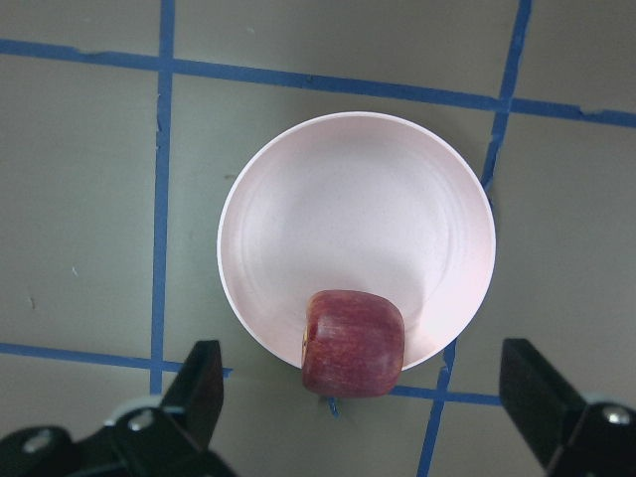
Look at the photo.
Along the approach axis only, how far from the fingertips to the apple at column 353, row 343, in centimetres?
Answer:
12.6 cm more.
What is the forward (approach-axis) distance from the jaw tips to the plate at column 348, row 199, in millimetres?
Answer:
Estimated 193 mm.
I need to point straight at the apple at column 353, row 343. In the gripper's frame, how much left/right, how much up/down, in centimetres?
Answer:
Move the gripper 0.3 cm right and 5.6 cm down.
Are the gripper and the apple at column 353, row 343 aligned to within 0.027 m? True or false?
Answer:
False
